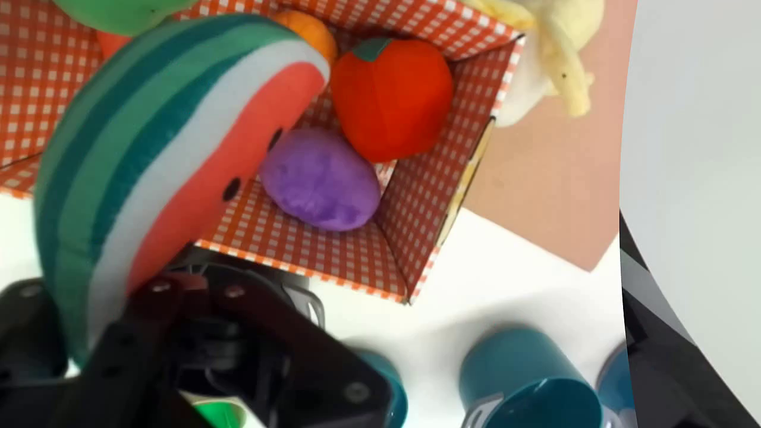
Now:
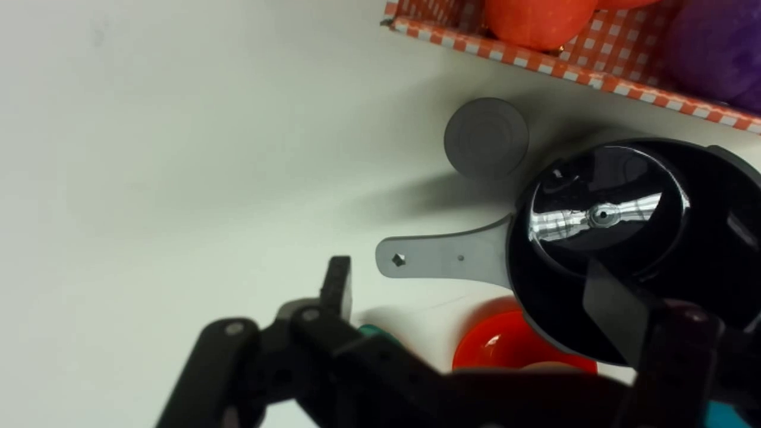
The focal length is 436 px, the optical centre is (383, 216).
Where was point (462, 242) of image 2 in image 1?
hidden
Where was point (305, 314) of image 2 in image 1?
on the gripper
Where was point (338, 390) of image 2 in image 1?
on the gripper
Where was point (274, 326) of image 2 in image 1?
on the gripper
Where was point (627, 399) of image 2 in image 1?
on the gripper
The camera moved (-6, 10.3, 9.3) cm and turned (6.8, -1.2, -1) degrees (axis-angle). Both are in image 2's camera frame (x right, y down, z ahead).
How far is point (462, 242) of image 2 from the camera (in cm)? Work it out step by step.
Match in image 1: hidden, so can't triangulate
Depth ≈ 23.4 cm
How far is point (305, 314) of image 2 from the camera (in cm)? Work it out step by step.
Match in image 1: it moves with the camera, so can't triangulate
Depth ≈ 11.4 cm
